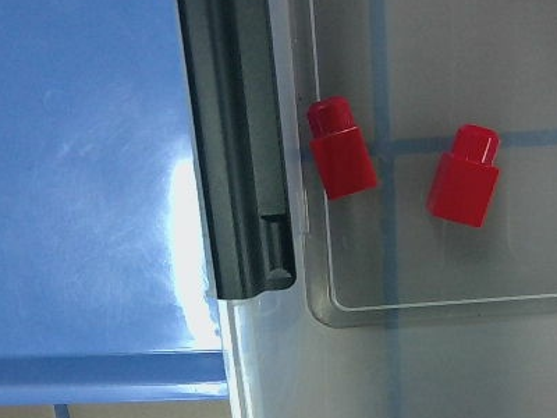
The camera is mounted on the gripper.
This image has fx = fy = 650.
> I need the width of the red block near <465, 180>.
35mm
